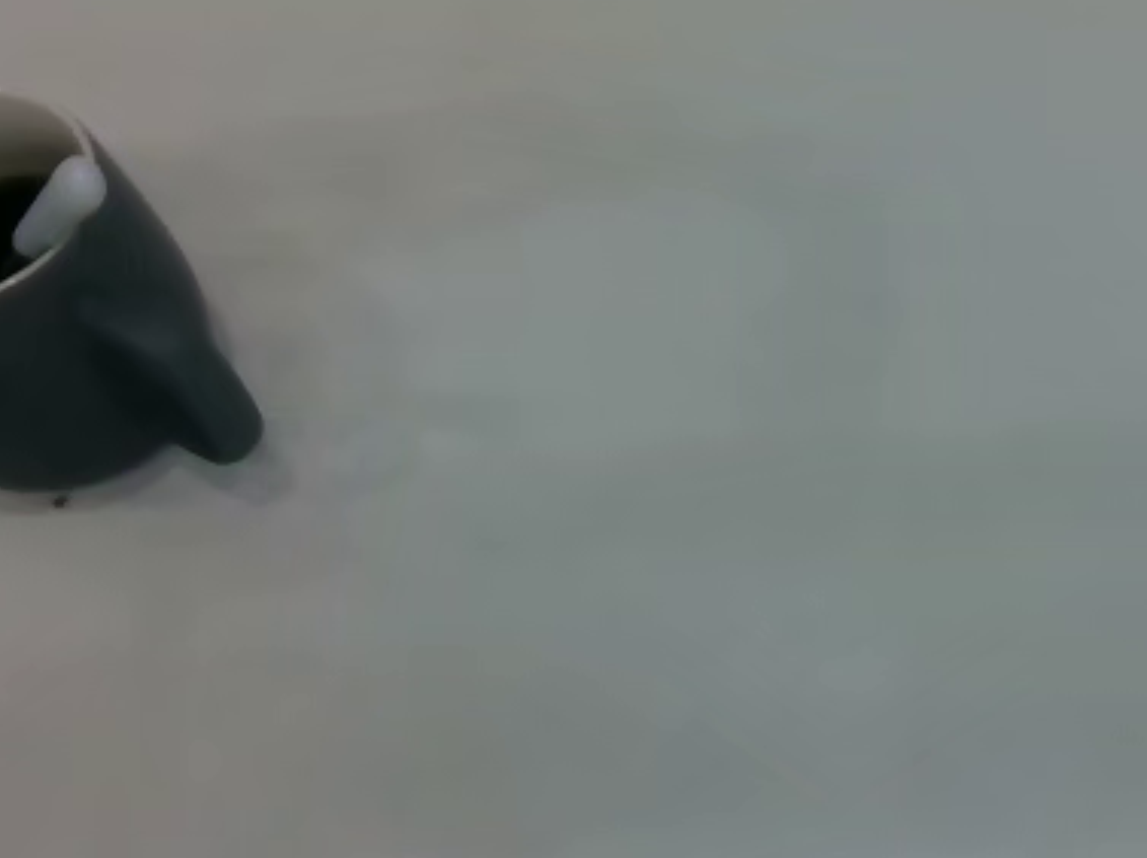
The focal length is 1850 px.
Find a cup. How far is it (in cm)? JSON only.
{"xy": [28, 354], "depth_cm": 50.0}
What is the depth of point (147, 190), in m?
0.605
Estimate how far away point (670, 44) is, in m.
0.636
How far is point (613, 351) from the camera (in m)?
0.575
